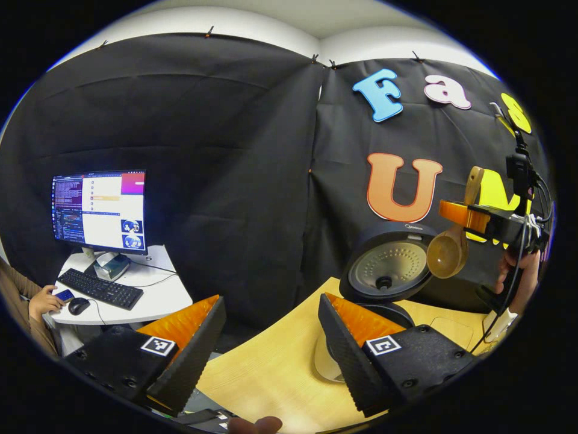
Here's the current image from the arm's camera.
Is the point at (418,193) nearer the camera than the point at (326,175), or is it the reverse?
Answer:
The point at (418,193).
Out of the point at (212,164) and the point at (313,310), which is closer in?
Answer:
The point at (313,310).
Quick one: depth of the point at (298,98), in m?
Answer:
0.806 metres.
